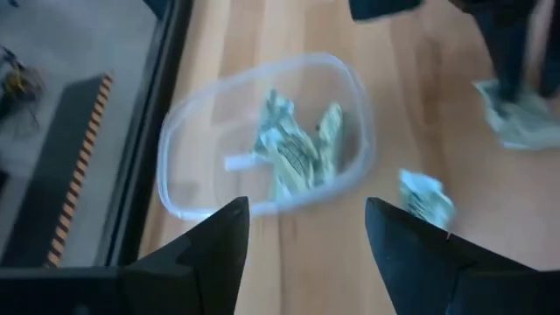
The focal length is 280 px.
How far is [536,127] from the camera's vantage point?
0.162 meters

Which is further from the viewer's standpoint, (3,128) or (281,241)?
(3,128)

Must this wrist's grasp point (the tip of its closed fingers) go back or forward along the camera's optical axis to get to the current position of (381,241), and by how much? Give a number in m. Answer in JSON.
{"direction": "back", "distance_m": 0.018}

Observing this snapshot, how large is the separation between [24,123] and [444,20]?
2750mm

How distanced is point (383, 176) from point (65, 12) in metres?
3.349

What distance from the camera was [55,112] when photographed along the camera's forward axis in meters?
1.947

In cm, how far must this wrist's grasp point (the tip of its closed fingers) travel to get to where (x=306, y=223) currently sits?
9.1

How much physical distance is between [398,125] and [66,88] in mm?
2492

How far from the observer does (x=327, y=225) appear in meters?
0.191

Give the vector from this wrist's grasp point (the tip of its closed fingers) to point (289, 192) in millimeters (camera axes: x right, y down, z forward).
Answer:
(-5, 3, 89)

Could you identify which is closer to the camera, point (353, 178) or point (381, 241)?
point (381, 241)

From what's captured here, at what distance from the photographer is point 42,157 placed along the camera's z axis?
5.977 ft

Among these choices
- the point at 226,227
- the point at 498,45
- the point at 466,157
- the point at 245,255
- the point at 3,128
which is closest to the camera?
the point at 226,227

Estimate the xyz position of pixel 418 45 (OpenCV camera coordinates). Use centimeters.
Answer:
(10.2, -8.7, 21.1)

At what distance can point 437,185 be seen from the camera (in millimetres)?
157

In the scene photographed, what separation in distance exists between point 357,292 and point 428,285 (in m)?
0.115

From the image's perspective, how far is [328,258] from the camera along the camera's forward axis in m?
0.184

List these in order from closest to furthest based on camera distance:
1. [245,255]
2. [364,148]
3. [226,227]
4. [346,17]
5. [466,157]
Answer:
[226,227]
[245,255]
[466,157]
[364,148]
[346,17]

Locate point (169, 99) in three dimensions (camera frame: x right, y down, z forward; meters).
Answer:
(-0.116, -0.062, 0.289)

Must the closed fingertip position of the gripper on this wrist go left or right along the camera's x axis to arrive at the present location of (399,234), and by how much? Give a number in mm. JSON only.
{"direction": "right", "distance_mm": 23}

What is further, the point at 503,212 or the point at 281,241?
the point at 281,241

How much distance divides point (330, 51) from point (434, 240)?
202mm

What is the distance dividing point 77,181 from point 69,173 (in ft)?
0.336

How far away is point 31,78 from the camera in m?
2.287

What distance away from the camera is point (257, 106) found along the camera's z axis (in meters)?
0.247

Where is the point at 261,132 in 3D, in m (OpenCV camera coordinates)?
(-0.016, -0.020, 0.208)

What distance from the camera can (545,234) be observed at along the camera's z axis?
5.83 inches
